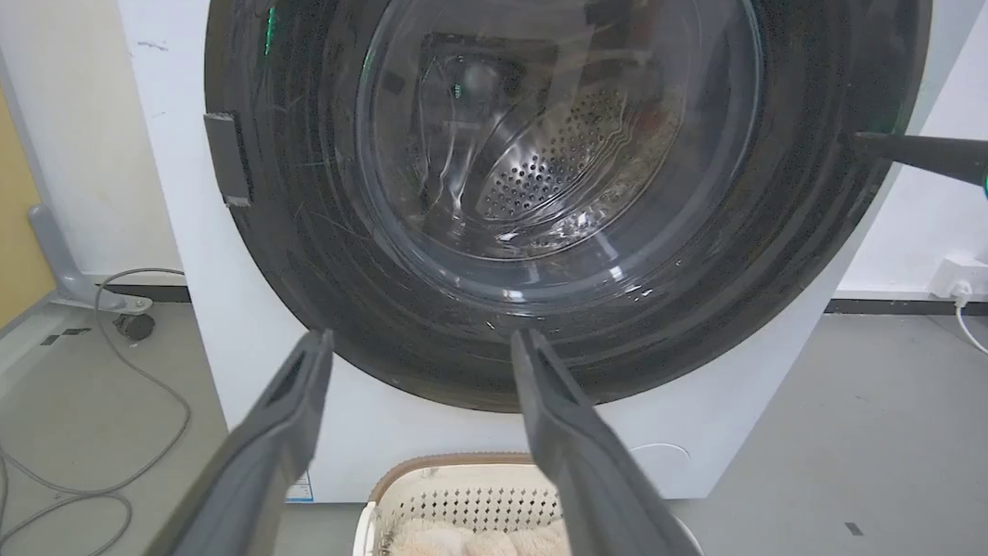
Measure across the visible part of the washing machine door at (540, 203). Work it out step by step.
Actual size ≈ 49.1 cm
Opposite edges: (227, 203), (869, 203)
Apparent size = 869 - 227 = 642 px
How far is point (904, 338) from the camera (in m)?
1.01
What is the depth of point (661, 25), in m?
0.33
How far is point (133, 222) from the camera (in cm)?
94.1
